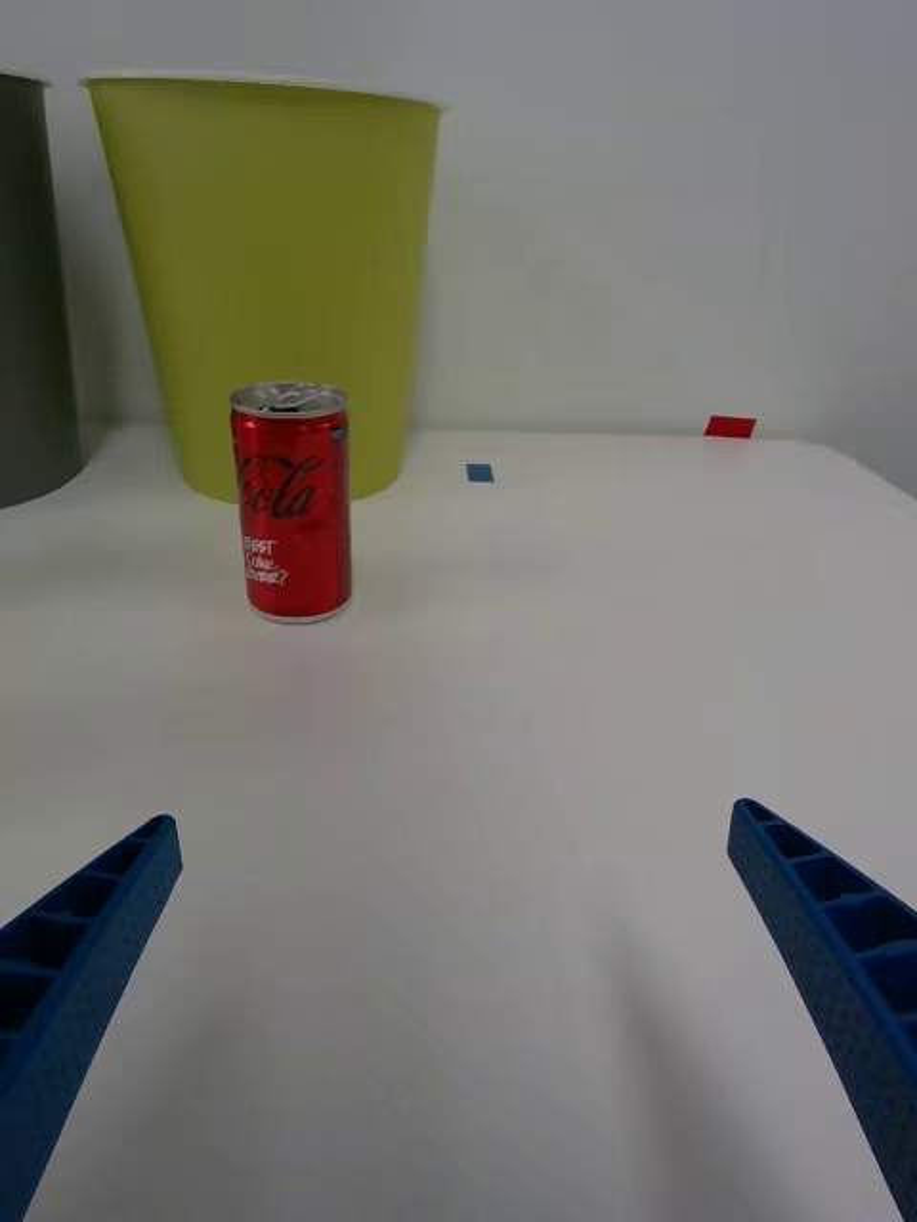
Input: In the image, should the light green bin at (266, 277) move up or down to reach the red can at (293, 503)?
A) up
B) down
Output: B)
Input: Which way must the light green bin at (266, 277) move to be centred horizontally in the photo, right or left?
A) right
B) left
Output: A)
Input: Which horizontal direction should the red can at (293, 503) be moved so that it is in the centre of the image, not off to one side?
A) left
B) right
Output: B)
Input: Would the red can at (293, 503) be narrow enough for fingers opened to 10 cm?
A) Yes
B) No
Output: A)
